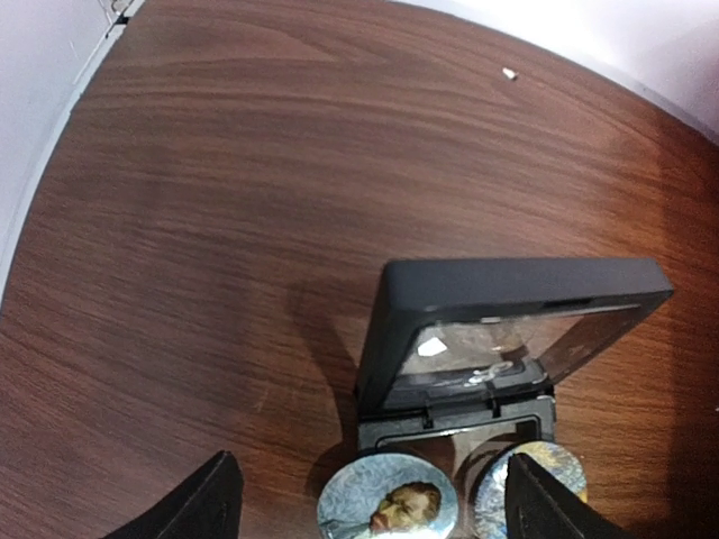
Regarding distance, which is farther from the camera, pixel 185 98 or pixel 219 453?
pixel 185 98

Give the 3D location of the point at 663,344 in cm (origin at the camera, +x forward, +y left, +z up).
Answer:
(13.9, -13.8, -3.0)

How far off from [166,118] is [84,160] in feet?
0.136

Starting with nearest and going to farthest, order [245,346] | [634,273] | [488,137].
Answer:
[634,273]
[245,346]
[488,137]

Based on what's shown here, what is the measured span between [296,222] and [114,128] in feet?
0.317

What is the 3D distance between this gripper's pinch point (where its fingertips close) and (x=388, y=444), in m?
0.018

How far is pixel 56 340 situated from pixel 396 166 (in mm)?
150

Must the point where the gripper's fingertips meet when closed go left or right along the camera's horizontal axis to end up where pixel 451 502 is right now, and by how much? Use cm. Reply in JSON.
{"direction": "right", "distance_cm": 2.4}

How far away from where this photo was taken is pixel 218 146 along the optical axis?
0.133m

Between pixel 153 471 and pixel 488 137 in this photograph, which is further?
pixel 488 137

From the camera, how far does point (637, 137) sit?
0.530 ft

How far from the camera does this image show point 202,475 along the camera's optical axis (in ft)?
0.248

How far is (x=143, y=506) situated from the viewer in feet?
0.339

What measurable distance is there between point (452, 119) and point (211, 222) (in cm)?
10.4

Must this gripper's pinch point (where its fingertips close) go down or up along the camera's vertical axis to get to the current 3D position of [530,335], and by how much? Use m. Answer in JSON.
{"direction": "up", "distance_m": 0.041}

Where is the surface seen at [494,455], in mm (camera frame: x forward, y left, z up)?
(114, -43, -59)

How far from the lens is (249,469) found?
11.2cm

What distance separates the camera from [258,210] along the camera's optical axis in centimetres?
12.9

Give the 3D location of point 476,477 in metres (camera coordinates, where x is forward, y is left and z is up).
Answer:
(0.111, -0.036, -0.066)

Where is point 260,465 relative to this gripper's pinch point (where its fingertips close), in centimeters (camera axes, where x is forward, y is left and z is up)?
(2.0, 3.8, -0.9)

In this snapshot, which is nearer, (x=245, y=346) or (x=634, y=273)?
(x=634, y=273)

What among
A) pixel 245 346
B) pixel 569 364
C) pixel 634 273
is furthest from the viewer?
pixel 245 346

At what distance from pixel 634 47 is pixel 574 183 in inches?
5.08

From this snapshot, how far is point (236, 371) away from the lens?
0.387 ft

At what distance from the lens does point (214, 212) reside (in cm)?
12.7

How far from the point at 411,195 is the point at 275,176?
0.051 m

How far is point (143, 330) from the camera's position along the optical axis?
11.6cm
